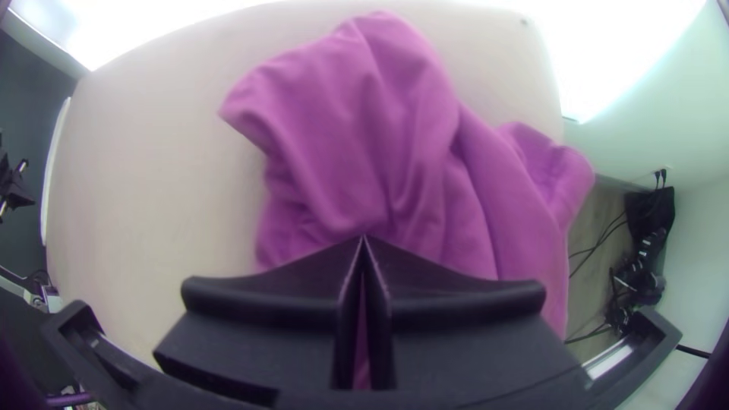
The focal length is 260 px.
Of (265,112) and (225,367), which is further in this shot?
(265,112)

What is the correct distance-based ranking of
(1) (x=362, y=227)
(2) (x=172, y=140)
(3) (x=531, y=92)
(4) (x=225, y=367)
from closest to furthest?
(4) (x=225, y=367)
(1) (x=362, y=227)
(3) (x=531, y=92)
(2) (x=172, y=140)

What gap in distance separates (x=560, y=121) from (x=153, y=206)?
343mm

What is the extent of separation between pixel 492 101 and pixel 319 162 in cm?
11.6

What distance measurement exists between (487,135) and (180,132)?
9.64 inches

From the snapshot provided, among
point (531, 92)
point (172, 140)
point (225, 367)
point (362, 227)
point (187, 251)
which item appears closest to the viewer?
point (225, 367)

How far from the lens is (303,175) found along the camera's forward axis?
115mm

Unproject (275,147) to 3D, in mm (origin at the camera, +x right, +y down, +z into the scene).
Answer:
(-45, -13, 125)

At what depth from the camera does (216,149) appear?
0.182 metres

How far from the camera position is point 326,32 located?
187 millimetres

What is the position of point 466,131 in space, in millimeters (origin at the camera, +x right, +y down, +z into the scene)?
(46, -19, 112)

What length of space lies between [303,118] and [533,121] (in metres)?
0.140

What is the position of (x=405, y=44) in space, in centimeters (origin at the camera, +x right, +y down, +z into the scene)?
(2.0, -6.4, 11.7)

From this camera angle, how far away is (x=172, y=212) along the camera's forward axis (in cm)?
18.0

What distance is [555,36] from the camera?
0.492 feet

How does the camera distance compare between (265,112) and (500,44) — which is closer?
(265,112)

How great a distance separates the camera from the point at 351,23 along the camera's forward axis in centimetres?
13.4

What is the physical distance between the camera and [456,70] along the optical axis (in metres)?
0.159

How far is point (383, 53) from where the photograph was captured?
11.9 cm

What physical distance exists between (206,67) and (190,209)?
0.457ft

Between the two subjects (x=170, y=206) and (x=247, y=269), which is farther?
(x=170, y=206)

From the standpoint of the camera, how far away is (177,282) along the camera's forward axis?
0.543 ft

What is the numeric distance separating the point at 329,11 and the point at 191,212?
203 millimetres
